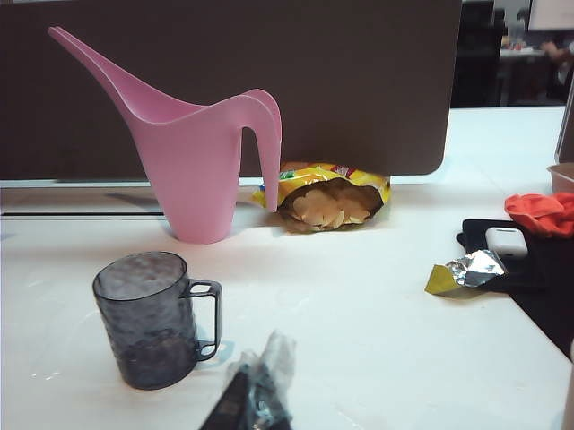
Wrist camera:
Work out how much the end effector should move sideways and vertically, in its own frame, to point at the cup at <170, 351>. 9.9 cm left / 20.3 cm down
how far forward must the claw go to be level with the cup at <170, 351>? 17.3 cm
